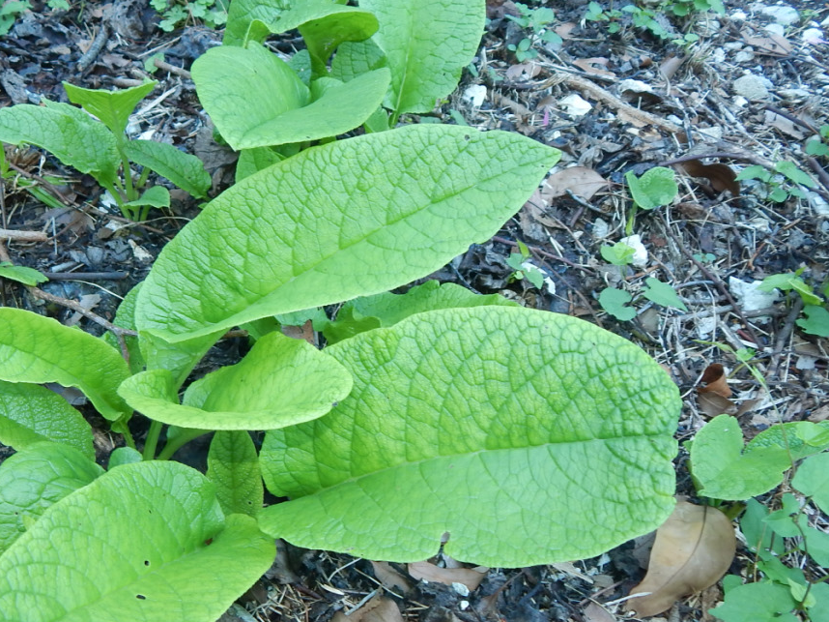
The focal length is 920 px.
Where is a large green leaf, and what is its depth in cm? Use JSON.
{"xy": [481, 443], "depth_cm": 41.6}
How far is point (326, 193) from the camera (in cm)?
44.8
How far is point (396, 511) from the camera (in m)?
0.416
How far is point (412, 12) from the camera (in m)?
0.570
